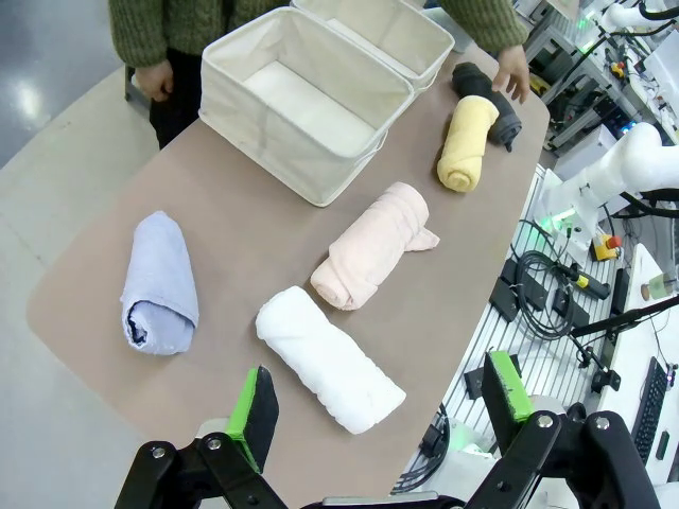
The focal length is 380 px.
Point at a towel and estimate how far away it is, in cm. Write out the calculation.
Position in the image: (352, 387)
Edges: (268, 302), (382, 419)
Apparent size = √((382 - 268)² + (419 - 302)²) = 163 px
Real size ≈ 20.7 cm
Depth = focal length × real size / apparent size = 380 × 20.7 / 163 = 48.3 cm
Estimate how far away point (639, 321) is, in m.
0.61
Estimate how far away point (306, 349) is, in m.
0.46
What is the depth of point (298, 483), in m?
0.46
